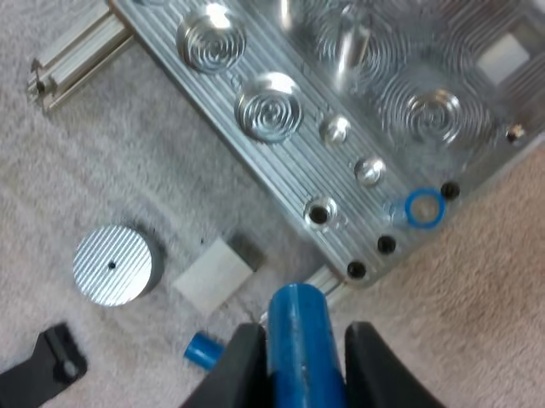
Input: How far does the camera sit from the round grey metal disc, in millimetres? Just the number.
Output: 328
Input: The round grey metal disc — how wide is it in reality, in millimetres? Just the number.
Output: 50
Input: What's the depth of the grooved plate at pixel (347, 127) in this frame, in millimetres? Just the number.
Output: 294
